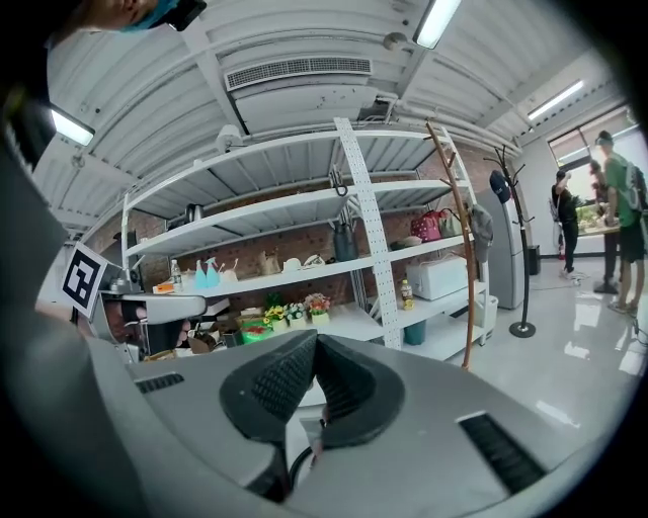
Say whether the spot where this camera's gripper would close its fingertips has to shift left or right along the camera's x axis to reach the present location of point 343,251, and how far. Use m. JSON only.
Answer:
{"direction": "right", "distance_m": 0.141}

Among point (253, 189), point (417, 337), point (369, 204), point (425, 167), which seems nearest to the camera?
point (369, 204)

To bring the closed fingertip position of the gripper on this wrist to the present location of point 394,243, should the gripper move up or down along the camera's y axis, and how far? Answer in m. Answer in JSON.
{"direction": "up", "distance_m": 0.164}

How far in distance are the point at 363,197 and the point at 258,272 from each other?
1.180m

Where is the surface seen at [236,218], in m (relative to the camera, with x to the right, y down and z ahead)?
(-0.485, -0.247, 0.809)

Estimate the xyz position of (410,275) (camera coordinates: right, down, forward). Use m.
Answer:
(0.749, 0.125, 1.168)

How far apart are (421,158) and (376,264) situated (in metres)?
1.329

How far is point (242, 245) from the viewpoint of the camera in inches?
57.07

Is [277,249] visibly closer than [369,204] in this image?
No

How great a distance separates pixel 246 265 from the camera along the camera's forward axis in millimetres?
1461

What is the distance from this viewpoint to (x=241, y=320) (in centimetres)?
116.8

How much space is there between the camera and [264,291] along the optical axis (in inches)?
57.52

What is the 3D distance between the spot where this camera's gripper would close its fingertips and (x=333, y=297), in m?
1.437

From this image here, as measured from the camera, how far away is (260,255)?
44.23 inches

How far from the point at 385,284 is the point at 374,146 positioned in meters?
1.057

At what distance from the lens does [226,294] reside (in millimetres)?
1447

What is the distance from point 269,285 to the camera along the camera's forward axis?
80.5cm

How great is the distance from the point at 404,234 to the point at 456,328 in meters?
1.092

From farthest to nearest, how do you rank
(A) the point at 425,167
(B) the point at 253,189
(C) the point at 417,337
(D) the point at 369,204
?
(A) the point at 425,167
(B) the point at 253,189
(C) the point at 417,337
(D) the point at 369,204

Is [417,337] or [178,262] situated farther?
[178,262]

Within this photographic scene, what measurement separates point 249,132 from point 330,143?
41.25 inches

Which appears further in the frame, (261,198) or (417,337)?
(261,198)

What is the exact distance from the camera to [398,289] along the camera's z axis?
1.442 meters

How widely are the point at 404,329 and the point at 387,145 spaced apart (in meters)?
1.549

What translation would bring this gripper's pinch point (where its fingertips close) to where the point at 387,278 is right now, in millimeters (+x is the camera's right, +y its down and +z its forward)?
(390, 51, 731)

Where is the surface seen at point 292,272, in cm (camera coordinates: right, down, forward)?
(-15.2, 6.5, 81.5)

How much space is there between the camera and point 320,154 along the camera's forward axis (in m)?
1.047
